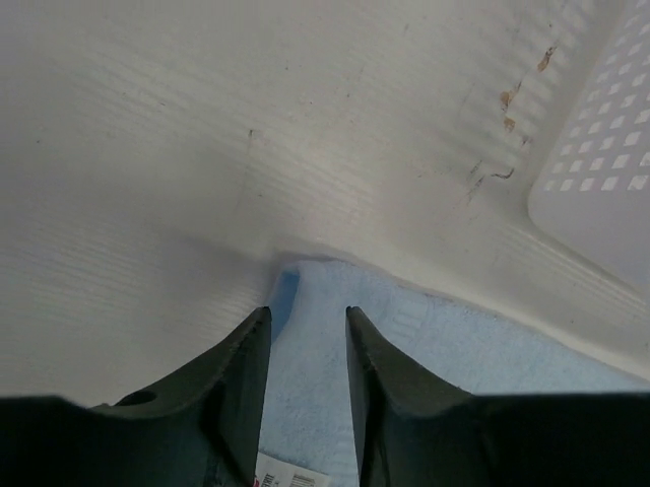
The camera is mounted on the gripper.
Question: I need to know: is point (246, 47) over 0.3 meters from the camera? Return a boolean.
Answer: false

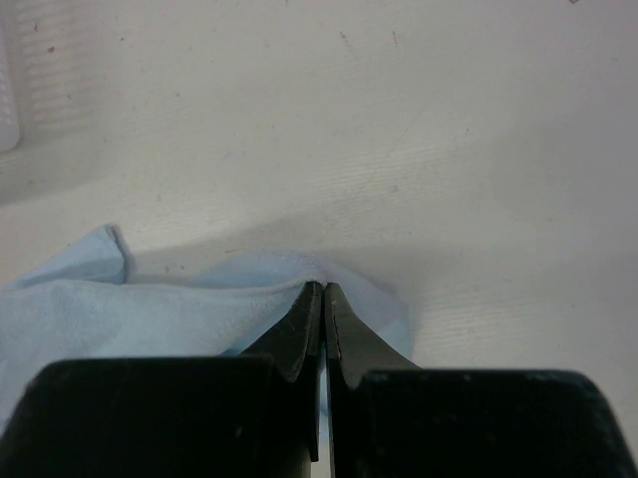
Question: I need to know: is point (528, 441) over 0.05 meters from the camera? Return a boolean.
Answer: false

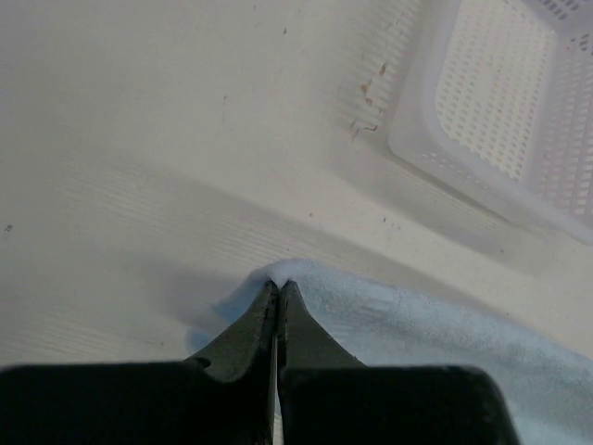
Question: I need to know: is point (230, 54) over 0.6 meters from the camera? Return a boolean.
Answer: false

